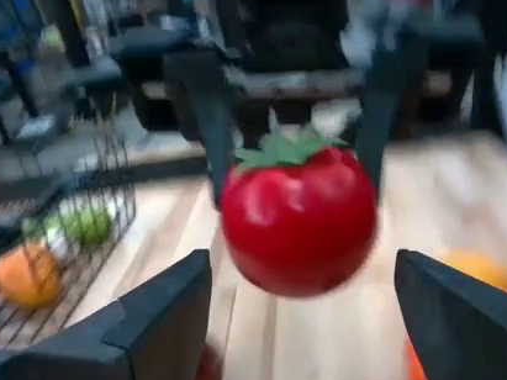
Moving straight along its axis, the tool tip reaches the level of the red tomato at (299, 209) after 1.4 in.
